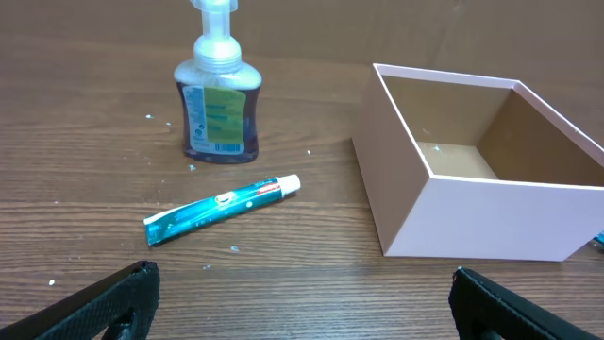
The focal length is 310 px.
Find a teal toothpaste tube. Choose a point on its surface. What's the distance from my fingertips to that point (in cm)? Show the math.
Where the fingertips would meet: at (299, 279), depth: about 9.5 cm
Teal toothpaste tube: at (190, 217), depth: about 26.9 cm
Ahead = object depth - fingertip depth = 26.9 - 9.5 = 17.4 cm
Right of the fingertips: about -9.8 cm
Down from the fingertips: about 0.7 cm
Total distance = sqrt(ahead^2 + right^2 + down^2) = sqrt(17.4^2 + (-9.8)^2 + 0.7^2) = 20.0 cm
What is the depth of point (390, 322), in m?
0.237
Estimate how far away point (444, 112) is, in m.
0.393
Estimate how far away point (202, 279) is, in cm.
24.2
